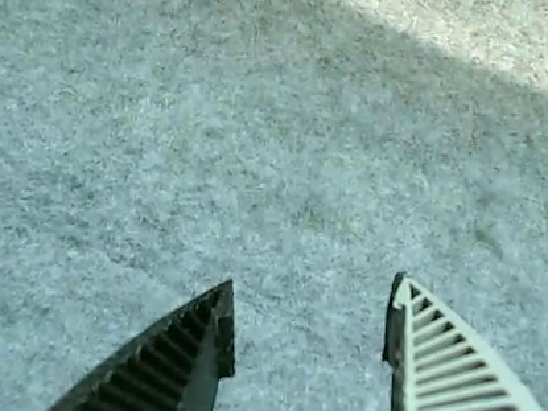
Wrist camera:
The distance between the lens and the spot at (168, 238) is 18.2 cm.
The Euclidean distance from the spot at (111, 64) to the spot at (168, 238) measures 6.3 cm.
Between the spot at (332, 163) and the spot at (221, 118), the distance is 4.1 cm.
The direct distance between the spot at (211, 282) and the spot at (435, 218) works out to 8.1 cm.
The estimated depth of the spot at (111, 64) from the camera is 19.9 cm.
